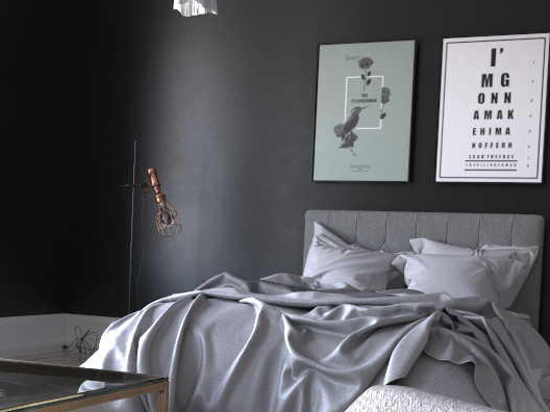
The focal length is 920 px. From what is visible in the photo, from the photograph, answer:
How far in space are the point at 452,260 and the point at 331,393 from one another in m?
2.34

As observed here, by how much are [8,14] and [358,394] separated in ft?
16.0

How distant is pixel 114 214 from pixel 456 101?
10.1 feet

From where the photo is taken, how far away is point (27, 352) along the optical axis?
765 cm

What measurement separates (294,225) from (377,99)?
1.17m

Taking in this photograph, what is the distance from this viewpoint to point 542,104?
6.64 meters

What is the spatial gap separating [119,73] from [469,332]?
15.7 feet

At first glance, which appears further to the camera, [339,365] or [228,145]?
[228,145]

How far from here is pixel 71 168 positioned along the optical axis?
826cm

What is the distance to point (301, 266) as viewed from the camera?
7.32 m

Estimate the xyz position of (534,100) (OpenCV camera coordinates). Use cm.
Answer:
(184, -74, 666)

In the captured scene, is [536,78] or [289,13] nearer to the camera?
[536,78]

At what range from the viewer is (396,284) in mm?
6711

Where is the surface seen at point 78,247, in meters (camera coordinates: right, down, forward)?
(-1.74, 0.37, 8.18)

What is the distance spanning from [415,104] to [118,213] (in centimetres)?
273

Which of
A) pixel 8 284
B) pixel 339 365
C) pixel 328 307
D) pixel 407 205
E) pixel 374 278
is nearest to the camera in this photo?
pixel 339 365

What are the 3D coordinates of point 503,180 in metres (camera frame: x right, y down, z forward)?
(1.64, -0.18, 6.70)

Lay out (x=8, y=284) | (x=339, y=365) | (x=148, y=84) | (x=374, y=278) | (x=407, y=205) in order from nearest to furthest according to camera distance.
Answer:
(x=339, y=365) → (x=374, y=278) → (x=407, y=205) → (x=8, y=284) → (x=148, y=84)

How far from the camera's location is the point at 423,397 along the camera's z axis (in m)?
0.84

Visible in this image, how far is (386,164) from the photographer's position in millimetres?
7056

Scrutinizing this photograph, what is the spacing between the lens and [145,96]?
8.00 m

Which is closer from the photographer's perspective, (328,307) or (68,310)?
(328,307)

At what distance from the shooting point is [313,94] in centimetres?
739
